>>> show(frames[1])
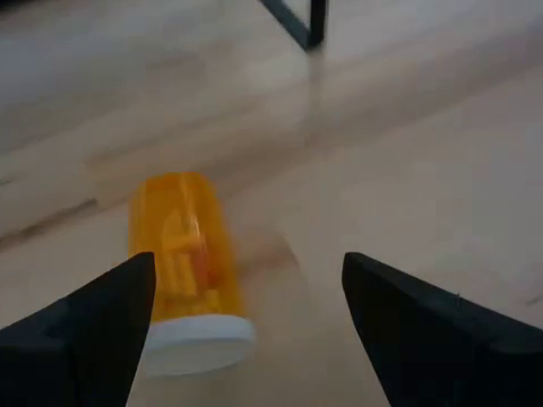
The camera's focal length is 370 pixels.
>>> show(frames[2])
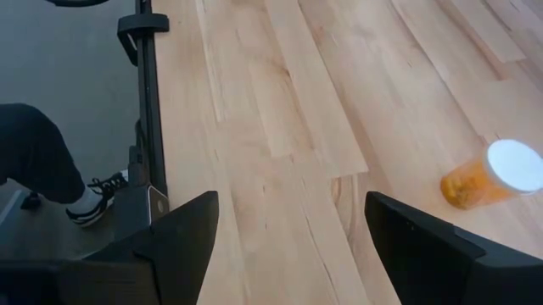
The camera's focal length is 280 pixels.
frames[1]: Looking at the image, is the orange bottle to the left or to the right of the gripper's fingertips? left
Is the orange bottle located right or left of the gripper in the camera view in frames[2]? right
